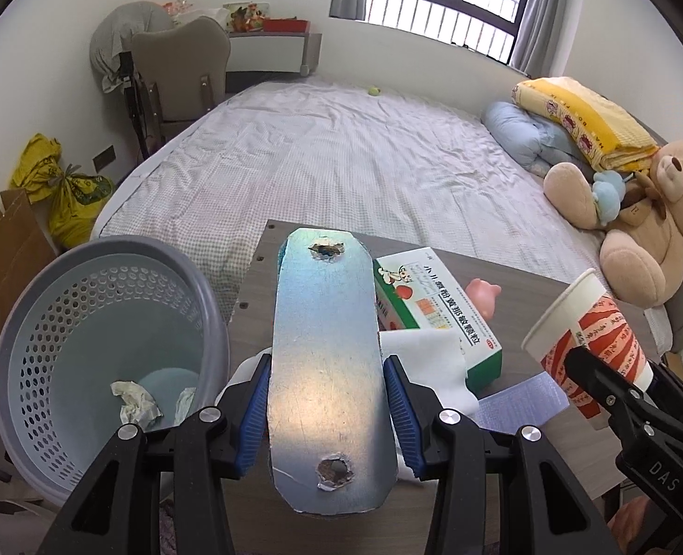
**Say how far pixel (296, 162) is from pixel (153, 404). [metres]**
Approximately 0.545 metres.

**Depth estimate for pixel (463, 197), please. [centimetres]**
The camera is 62.2 centimetres from pixel (463, 197).

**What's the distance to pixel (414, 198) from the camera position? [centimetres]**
Looks like 56.8 centimetres.

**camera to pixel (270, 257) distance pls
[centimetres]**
About 27.7 centimetres.

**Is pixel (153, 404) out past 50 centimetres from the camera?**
Nope

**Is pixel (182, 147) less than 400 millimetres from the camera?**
Nope

